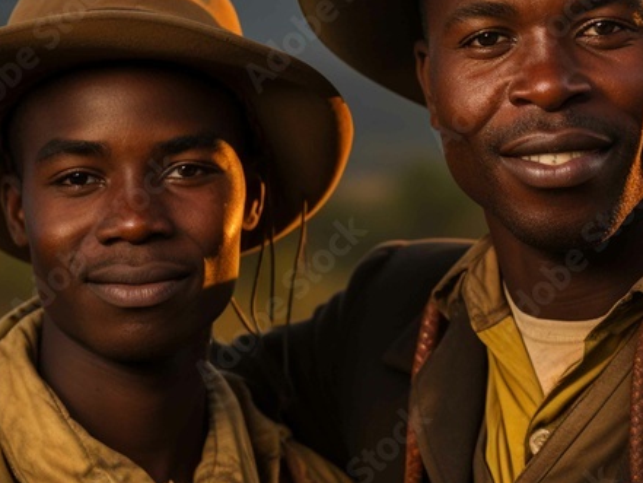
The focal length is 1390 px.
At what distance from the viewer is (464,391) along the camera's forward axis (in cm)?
321

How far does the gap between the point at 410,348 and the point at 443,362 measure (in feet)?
0.57

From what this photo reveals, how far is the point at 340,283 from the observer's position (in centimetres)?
1858

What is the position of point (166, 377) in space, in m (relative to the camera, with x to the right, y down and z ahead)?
(-0.35, 0.31, 3.17)

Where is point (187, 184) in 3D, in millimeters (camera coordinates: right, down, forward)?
(-293, -125, 3072)

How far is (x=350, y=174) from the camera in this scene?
2593 cm

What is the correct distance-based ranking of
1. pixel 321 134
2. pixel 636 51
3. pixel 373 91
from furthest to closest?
pixel 373 91 → pixel 321 134 → pixel 636 51

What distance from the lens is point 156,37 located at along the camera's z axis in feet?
9.90

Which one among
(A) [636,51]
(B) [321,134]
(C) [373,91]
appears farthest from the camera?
(C) [373,91]

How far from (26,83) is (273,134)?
61 cm

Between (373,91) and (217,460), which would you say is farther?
(373,91)

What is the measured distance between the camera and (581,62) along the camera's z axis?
2.91 m

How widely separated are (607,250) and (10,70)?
1.39 meters

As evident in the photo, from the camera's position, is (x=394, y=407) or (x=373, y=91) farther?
(x=373, y=91)

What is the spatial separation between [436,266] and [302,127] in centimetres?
57

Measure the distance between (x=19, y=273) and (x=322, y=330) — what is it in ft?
54.3

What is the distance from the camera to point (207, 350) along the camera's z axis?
3338mm

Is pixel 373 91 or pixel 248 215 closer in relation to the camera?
pixel 248 215

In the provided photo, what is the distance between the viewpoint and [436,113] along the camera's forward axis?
10.3ft

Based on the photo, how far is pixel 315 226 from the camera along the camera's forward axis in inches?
800

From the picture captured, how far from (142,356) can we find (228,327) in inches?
316

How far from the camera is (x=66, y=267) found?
3045 millimetres

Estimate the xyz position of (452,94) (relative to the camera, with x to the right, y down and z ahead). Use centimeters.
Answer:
(29, -32, 303)
